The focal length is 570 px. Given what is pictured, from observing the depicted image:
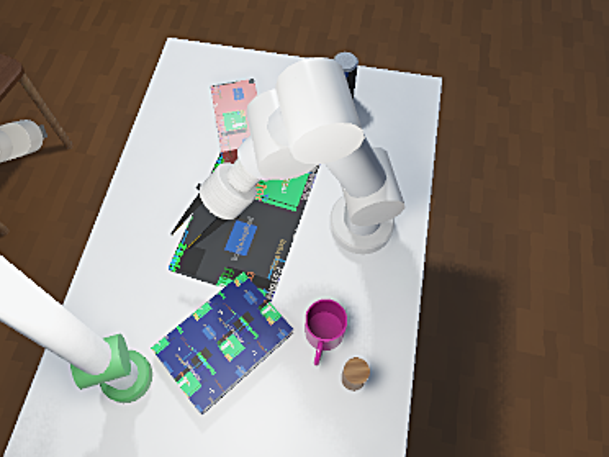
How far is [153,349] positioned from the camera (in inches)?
41.14

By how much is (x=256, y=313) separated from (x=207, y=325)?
92mm

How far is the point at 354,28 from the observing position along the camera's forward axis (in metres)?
2.339

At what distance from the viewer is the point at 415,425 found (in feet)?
5.714

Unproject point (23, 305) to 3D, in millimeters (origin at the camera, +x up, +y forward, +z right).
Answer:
(-81, 612, -298)

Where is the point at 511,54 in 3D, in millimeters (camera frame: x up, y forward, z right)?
(708, 2285, 843)

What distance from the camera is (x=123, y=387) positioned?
998 millimetres

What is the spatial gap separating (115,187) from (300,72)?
62.8cm

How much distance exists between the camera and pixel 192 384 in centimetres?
102.2

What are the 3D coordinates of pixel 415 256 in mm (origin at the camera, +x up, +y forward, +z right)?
(-53, 1149, 219)

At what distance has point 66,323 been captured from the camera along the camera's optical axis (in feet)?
2.341

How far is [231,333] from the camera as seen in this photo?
1.057 metres

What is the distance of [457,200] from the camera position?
2027mm

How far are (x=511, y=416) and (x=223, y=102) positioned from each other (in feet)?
4.132

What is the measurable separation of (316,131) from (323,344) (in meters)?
0.442

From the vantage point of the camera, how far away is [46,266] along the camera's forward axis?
1.929 metres
